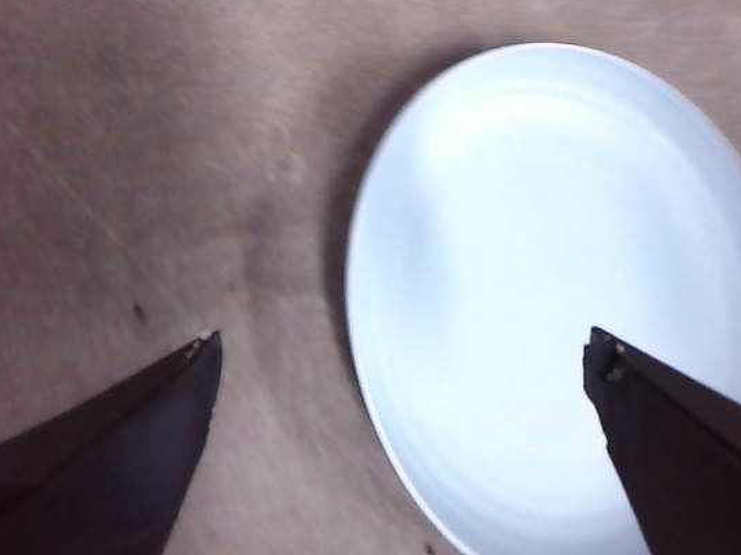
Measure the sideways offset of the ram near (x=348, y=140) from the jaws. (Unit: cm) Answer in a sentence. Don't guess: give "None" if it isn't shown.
None
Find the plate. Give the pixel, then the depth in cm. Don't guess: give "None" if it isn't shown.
(x=558, y=294), 25.5 cm
